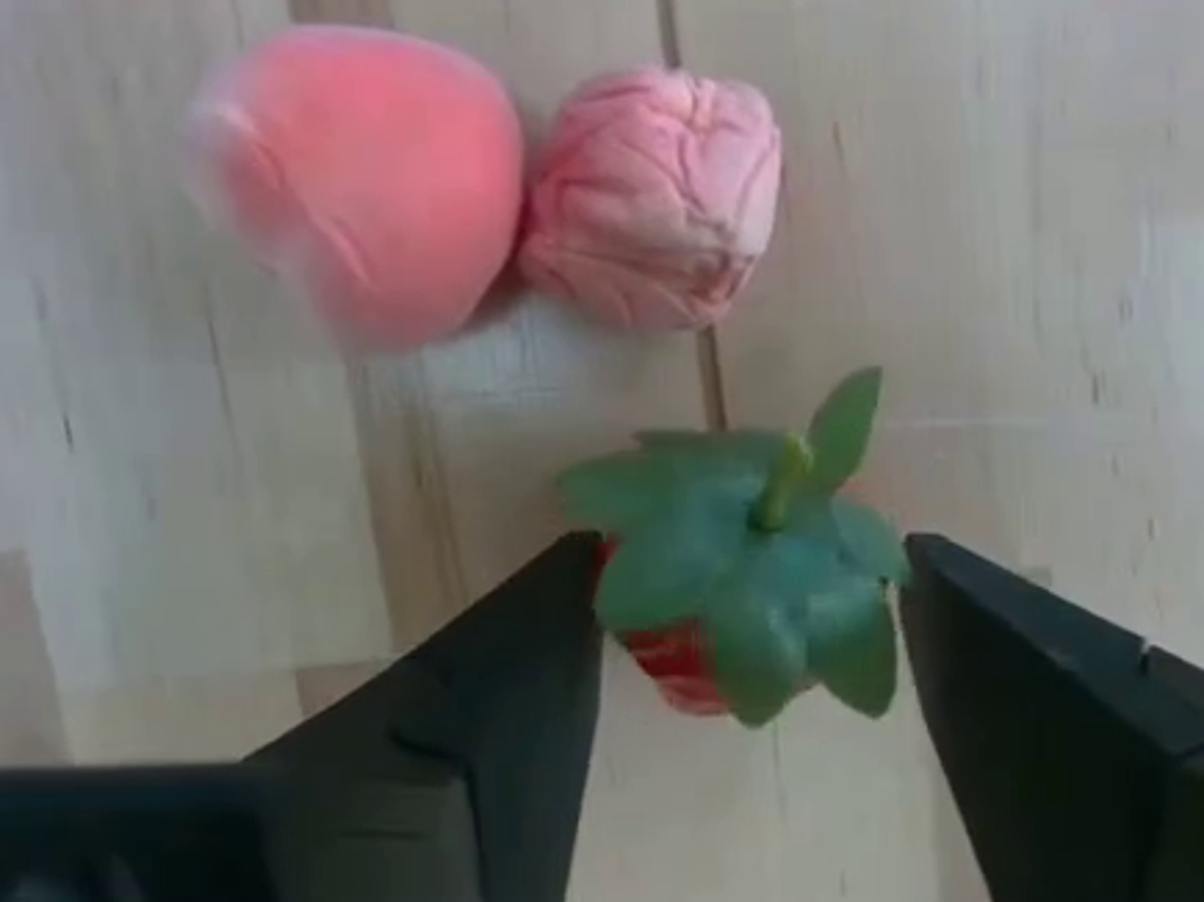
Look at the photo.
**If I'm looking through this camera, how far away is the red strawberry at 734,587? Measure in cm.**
10 centimeters or so.

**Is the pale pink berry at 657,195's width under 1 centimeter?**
No.

